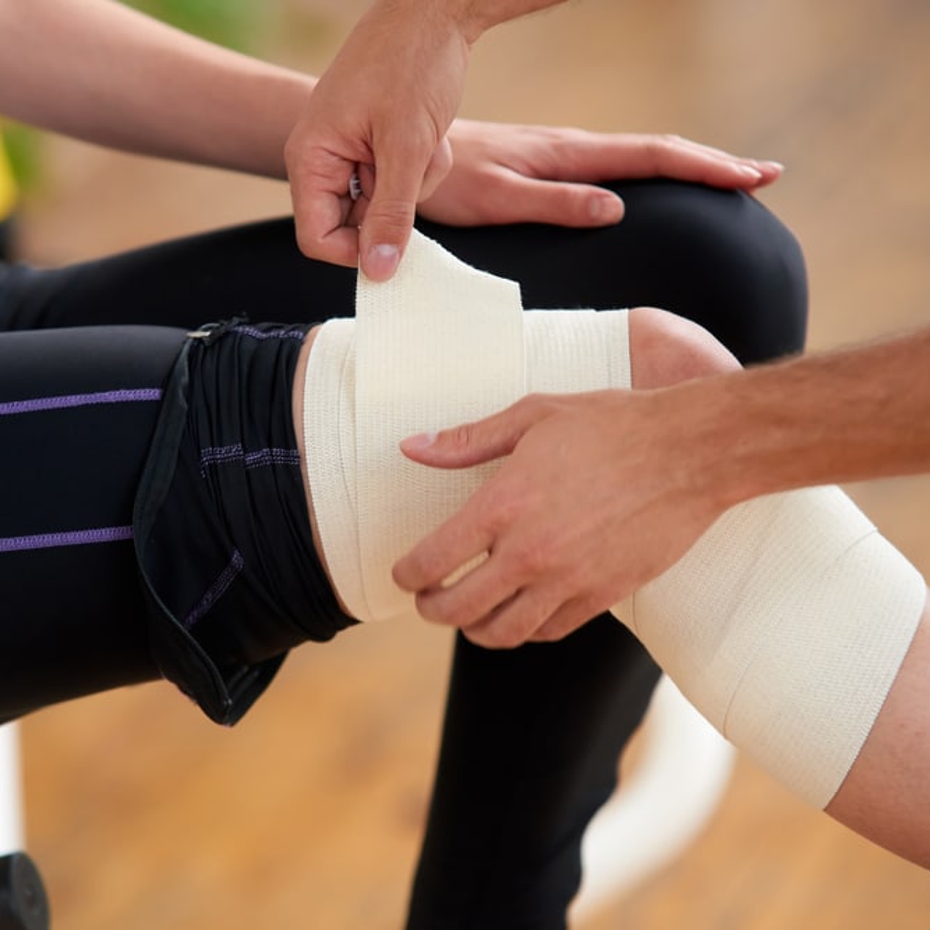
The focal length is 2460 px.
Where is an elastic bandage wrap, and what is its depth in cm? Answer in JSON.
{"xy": [706, 618], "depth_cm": 113.4}
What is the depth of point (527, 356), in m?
1.164
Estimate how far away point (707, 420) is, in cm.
110.2
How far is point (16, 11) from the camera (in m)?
1.375
